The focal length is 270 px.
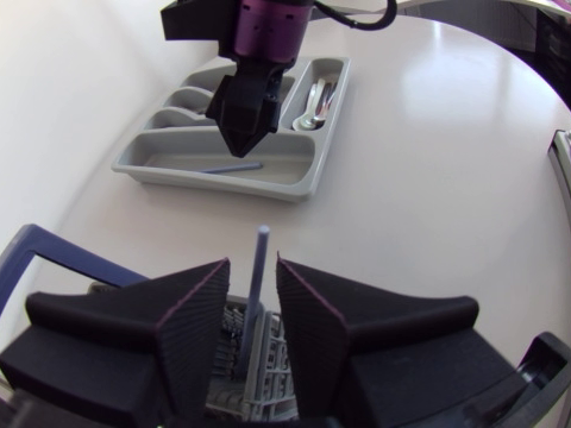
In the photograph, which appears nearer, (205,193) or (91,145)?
(205,193)

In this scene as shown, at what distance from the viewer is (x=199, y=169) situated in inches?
15.47

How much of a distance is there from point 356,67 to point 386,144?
210 mm

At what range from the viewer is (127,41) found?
1.872 ft

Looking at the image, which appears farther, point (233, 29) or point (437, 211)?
point (437, 211)

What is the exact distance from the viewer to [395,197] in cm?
26.5

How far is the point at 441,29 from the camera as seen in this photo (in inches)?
16.55

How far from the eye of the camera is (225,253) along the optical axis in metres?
0.294

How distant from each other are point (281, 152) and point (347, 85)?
17.8cm

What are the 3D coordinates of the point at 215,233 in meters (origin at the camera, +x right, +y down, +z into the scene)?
(-0.082, 0.024, 0.314)

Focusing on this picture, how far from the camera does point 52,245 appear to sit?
79 millimetres

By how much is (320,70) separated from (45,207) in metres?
0.657

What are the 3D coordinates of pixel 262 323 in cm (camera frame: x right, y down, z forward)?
(-1.0, 5.1, 11.6)

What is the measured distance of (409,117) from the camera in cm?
31.6

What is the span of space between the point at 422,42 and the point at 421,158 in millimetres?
329

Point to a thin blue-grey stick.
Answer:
(261, 257)

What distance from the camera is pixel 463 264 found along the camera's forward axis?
20.4 centimetres

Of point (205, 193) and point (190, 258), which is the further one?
point (205, 193)
